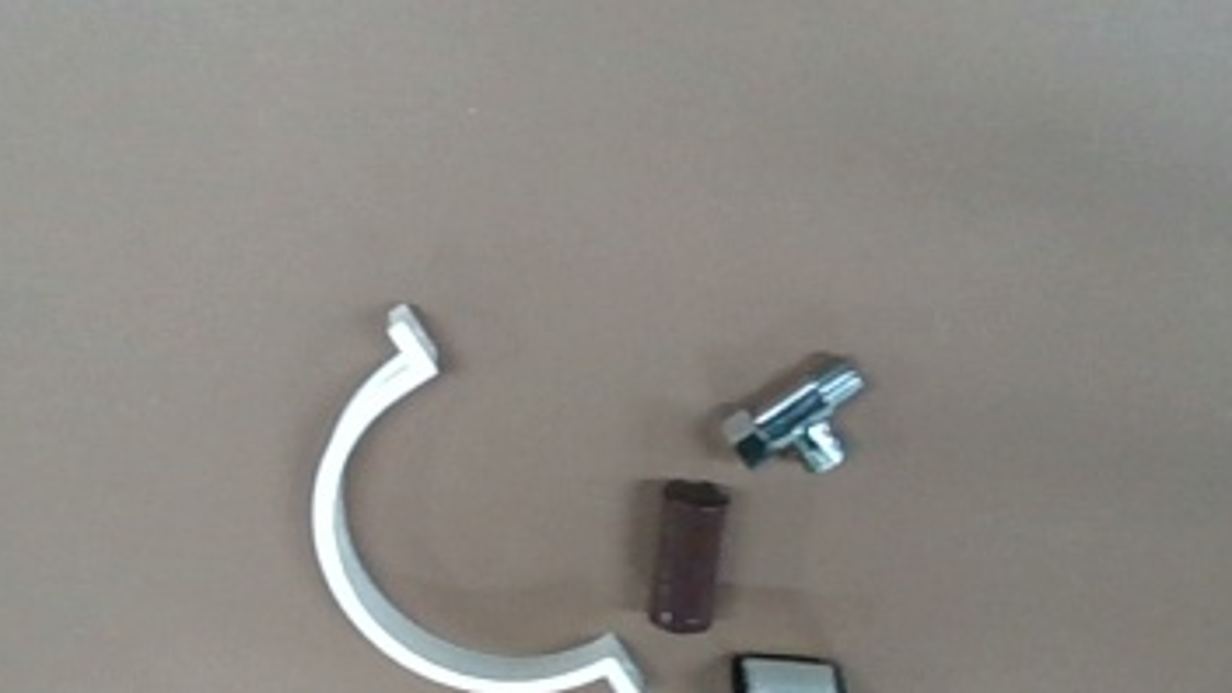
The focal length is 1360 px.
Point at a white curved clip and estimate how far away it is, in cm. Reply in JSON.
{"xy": [600, 663], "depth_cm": 60.1}
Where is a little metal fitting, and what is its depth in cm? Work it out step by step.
Position in the image: (785, 421)
Opposite edges: (748, 464), (861, 388)
Span in pixels = √((861 − 748)² + (464 − 388)²) = 136 px
Real span ≈ 5.6 cm
Depth = focal length × real span ÷ span in pixels = 1360 × 5.6 ÷ 136 = 56.0 cm
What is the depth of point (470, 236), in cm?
54.5
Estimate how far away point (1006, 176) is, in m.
0.541
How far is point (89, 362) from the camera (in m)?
0.561
